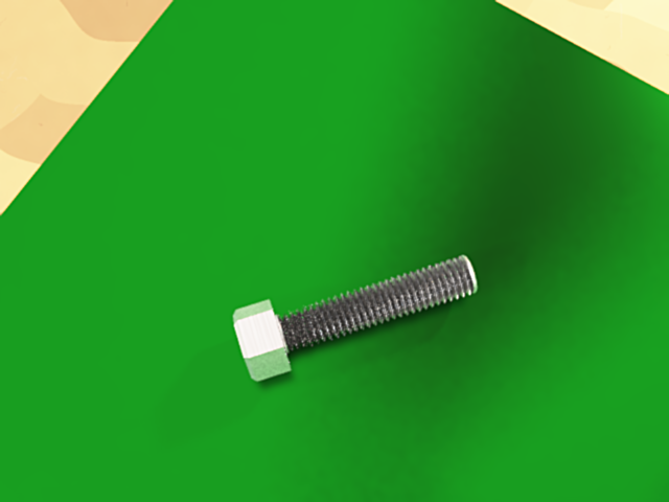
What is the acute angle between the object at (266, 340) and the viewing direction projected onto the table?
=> 72 deg
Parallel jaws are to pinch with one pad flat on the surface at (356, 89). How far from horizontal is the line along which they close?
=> 90 deg
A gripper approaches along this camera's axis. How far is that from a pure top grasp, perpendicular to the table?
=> 17 deg
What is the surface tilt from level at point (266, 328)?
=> 0 deg
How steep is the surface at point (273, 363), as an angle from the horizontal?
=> 60 deg
